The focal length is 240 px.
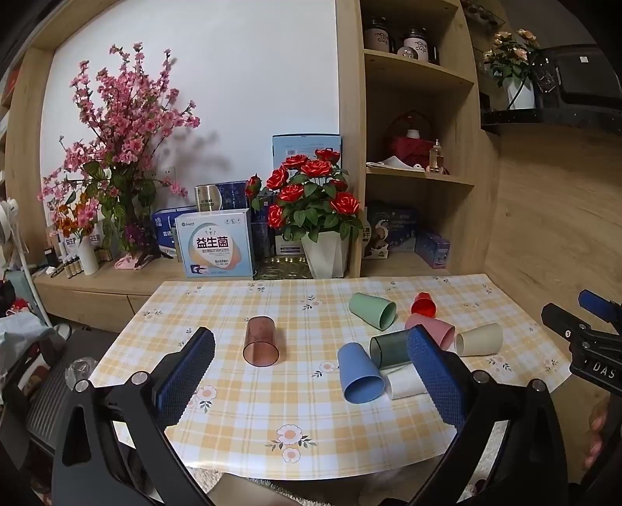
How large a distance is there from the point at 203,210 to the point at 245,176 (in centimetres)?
25.4

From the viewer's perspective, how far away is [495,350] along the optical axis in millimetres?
385

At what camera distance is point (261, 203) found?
71.4 cm

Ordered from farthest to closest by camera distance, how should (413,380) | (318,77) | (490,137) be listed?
(318,77) > (490,137) > (413,380)

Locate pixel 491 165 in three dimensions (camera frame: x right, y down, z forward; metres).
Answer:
(0.642, -0.330, 0.617)

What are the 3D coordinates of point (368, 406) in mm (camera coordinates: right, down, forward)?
(101, 252, 344)

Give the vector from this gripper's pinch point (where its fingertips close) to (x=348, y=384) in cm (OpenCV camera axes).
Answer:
(6.0, 16.0, 20.2)

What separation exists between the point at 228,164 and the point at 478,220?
1.041 m

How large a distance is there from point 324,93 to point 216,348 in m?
1.014

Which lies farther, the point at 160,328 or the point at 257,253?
the point at 257,253

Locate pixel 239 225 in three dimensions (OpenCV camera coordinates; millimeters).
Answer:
(-235, -111, 777)

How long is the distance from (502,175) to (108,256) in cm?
187.8

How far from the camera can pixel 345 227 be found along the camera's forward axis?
2.143ft

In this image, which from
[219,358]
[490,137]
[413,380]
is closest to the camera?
[413,380]

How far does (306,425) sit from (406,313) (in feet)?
1.298

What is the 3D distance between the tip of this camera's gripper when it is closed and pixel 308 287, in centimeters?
59.8

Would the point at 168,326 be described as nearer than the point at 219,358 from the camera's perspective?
No

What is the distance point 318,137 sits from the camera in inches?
33.43

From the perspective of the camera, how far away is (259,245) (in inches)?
37.46

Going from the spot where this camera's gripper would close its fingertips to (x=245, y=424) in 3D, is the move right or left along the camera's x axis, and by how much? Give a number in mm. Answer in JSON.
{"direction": "left", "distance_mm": 104}

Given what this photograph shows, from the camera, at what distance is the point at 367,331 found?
532 millimetres

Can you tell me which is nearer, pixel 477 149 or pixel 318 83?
pixel 477 149

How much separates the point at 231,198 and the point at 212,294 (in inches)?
14.69

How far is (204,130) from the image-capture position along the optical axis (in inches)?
35.03

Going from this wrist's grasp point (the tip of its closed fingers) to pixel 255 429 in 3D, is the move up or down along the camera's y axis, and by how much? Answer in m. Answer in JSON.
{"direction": "down", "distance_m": 0.237}

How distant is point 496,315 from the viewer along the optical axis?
0.536 metres

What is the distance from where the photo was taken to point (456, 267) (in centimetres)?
80.0
